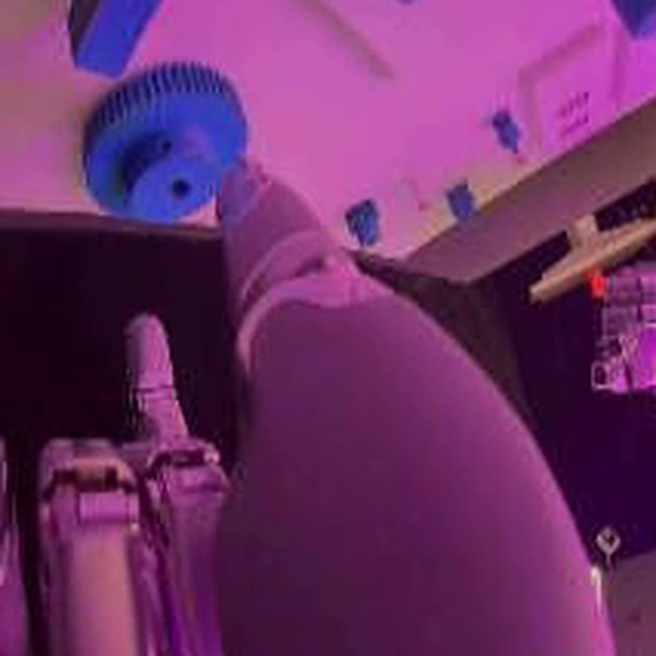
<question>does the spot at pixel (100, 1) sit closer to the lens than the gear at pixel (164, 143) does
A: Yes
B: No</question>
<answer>A</answer>
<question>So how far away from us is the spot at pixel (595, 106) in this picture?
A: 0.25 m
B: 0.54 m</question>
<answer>A</answer>
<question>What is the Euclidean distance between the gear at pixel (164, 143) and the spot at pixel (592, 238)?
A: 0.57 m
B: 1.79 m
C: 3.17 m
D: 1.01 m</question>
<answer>B</answer>
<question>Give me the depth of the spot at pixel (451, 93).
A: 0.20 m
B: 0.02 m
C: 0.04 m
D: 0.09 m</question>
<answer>A</answer>
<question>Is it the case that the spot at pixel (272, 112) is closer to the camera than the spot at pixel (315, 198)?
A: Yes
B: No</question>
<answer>A</answer>
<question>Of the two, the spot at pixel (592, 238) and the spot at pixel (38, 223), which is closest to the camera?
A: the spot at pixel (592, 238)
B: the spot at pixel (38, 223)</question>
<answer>B</answer>
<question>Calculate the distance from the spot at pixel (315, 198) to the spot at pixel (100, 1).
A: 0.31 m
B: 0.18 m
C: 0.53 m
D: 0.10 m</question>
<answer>B</answer>
